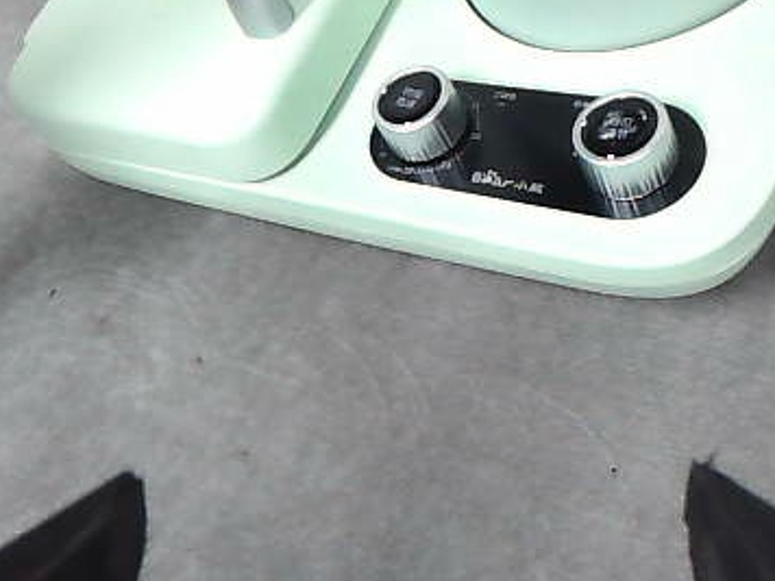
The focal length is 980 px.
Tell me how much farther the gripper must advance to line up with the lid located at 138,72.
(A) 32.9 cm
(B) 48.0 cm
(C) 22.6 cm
(A) 32.9 cm
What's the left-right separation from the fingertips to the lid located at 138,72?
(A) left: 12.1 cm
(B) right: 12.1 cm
(A) left: 12.1 cm
